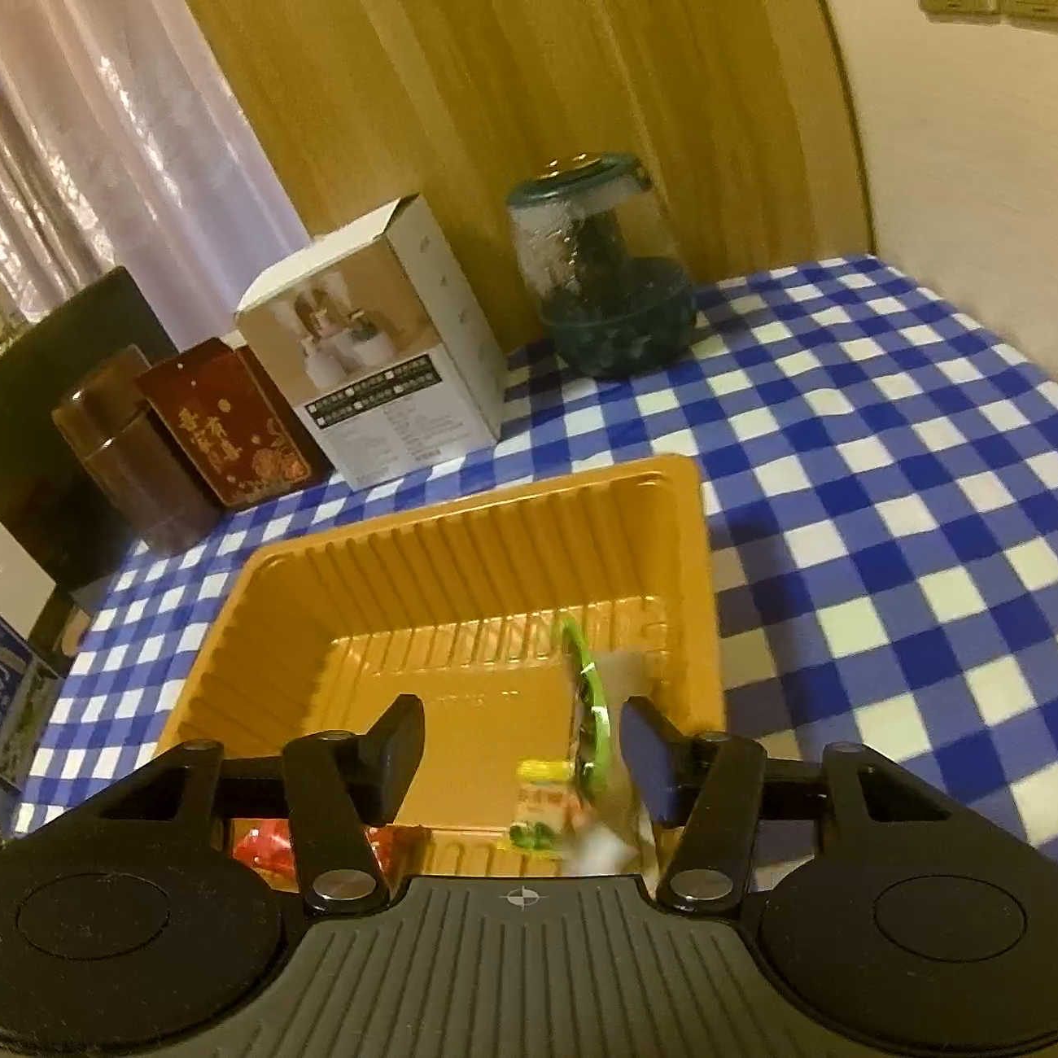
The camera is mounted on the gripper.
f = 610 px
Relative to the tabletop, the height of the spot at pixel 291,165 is 25.2 cm.
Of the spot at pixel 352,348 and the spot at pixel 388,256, the spot at pixel 352,348 is lower.
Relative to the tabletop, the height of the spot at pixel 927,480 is 0.0 cm.
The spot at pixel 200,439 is 8.5 cm above the tabletop.
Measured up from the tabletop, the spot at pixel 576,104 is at 20.4 cm.
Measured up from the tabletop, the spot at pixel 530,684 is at 0.0 cm.
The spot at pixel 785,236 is 3.5 cm above the tabletop.
